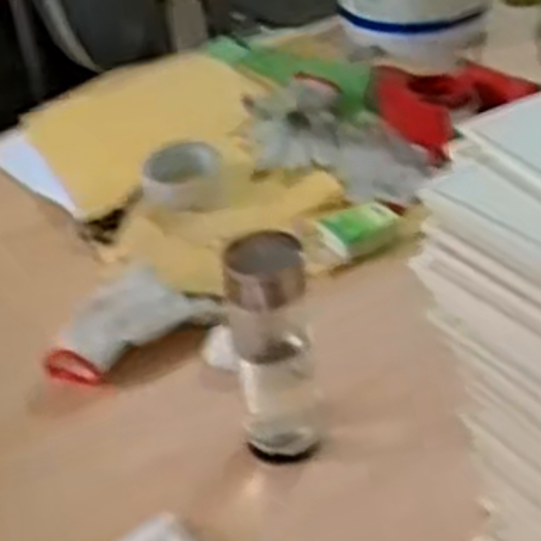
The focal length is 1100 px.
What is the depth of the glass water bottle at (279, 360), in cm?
86.1
